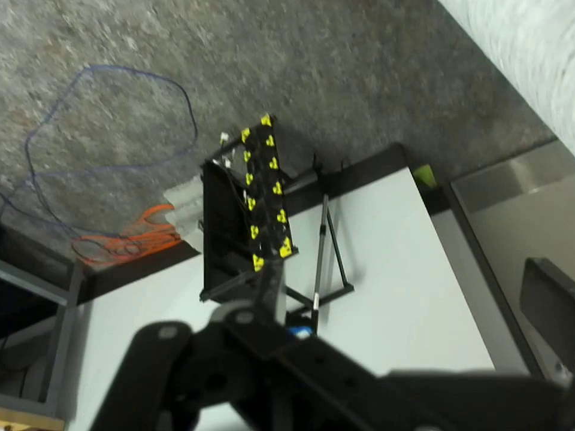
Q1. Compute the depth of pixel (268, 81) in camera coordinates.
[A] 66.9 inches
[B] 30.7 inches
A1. [A]

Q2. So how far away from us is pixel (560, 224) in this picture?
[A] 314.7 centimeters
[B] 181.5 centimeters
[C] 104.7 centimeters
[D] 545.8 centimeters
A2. [B]

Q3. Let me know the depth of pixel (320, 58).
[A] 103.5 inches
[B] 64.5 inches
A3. [B]

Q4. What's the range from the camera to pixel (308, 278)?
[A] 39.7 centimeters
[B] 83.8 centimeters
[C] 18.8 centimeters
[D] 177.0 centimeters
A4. [D]

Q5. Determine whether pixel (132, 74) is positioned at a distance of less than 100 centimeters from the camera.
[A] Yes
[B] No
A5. [B]

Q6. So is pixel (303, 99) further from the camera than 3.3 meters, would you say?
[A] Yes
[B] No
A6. [B]

